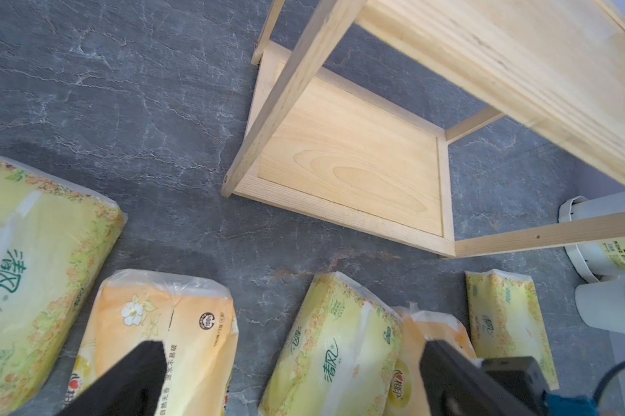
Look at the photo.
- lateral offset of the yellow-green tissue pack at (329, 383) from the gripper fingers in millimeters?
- Probably 35 mm right.
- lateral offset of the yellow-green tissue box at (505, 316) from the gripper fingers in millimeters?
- Probably 263 mm right.
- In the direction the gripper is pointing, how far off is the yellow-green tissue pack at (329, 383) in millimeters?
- Roughly 77 mm ahead of the tips.
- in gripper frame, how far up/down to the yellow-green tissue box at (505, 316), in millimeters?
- The gripper should go 178 mm down.
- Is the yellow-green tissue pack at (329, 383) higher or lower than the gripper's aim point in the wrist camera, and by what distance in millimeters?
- About 143 mm down.
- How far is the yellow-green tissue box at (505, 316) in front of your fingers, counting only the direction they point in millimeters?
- 173 mm more.
